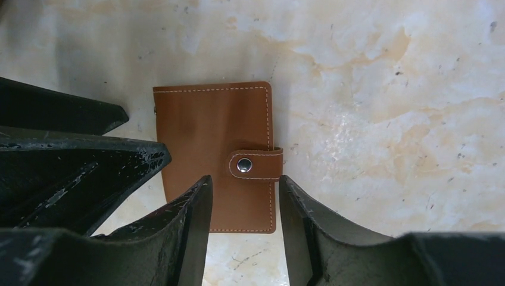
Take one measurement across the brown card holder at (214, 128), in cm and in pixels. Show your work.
True size ≈ 10.3 cm
Edges: (216, 84), (223, 232)
Apparent size = sqrt((223 - 216)^2 + (232 - 84)^2) = 148 px
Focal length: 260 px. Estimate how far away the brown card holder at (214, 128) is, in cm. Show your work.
Distance = focal length * true size / apparent size = 260 * 10.3 / 148 = 18.1 cm
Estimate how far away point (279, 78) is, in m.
0.174
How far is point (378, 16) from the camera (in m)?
0.161
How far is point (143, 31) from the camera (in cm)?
17.3
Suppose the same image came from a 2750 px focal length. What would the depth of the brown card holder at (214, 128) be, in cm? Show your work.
Distance = focal length * true size / apparent size = 2750 * 10.3 / 148 = 191.4 cm
